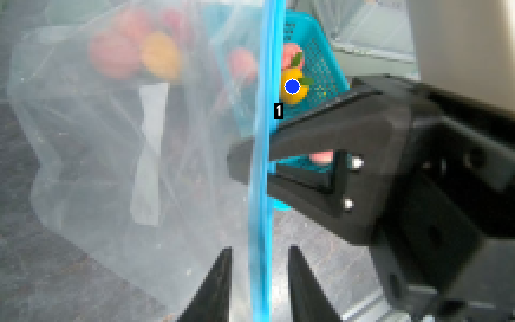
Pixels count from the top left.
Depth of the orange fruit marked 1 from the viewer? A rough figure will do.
391 millimeters
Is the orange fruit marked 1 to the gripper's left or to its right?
right
